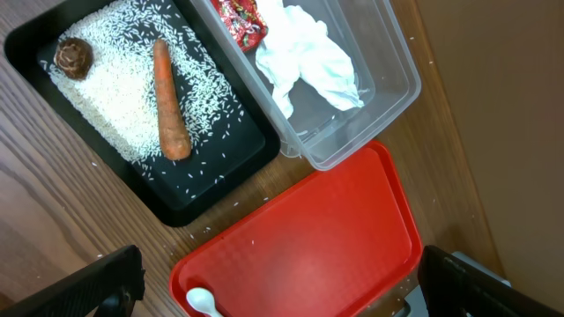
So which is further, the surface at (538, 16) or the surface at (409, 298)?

surface at (409, 298)

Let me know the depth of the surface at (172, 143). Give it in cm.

34.2

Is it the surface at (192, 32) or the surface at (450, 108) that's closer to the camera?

surface at (192, 32)

